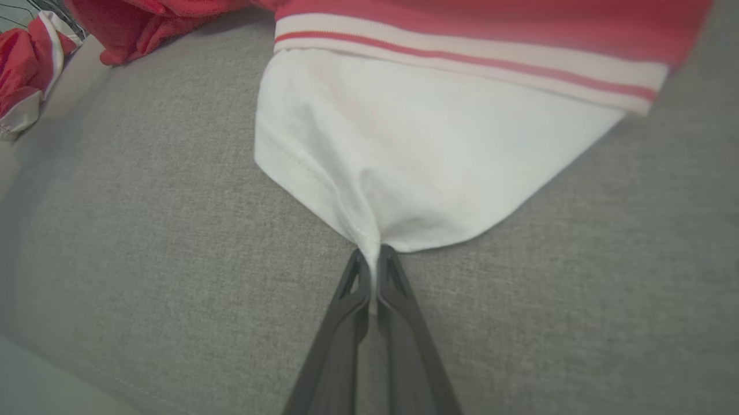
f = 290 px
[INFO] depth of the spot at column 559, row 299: 73mm
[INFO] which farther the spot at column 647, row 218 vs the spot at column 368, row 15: the spot at column 368, row 15
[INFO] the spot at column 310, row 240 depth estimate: 102mm
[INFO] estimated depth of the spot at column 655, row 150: 80mm
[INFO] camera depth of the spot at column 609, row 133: 84mm
